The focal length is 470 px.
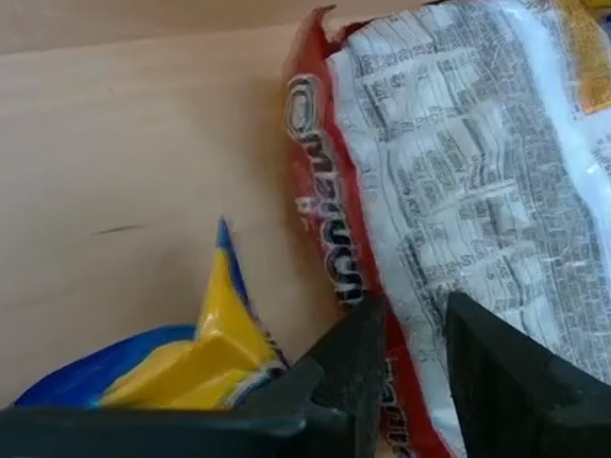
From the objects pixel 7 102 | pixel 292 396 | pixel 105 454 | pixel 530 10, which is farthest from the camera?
pixel 530 10

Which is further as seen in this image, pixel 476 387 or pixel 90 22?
pixel 90 22

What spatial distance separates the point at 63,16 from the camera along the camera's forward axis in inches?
3.79

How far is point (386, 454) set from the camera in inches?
4.71

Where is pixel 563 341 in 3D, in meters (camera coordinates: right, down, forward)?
(0.062, 0.027, 0.106)

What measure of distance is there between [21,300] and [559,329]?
0.11 meters

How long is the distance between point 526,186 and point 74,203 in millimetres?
97

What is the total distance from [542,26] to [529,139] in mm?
32

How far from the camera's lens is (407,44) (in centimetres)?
10.7

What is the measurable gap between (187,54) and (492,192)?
7.5 cm

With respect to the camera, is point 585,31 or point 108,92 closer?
point 108,92

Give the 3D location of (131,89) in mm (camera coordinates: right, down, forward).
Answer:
(-35, -28, 101)

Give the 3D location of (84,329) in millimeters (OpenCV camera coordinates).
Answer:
(-41, 19, 93)

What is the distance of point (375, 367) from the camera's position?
7.8cm

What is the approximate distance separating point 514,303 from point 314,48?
0.07 meters

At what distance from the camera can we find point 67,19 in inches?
3.80

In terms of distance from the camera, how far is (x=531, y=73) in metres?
0.11

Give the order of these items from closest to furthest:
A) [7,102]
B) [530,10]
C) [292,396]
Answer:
[292,396]
[7,102]
[530,10]

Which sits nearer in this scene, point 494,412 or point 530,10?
point 494,412

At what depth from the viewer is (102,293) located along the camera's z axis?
0.10 metres

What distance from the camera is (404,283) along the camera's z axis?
0.343 ft

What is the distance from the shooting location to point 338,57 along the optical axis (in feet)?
0.34

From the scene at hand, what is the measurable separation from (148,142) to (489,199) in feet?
0.25
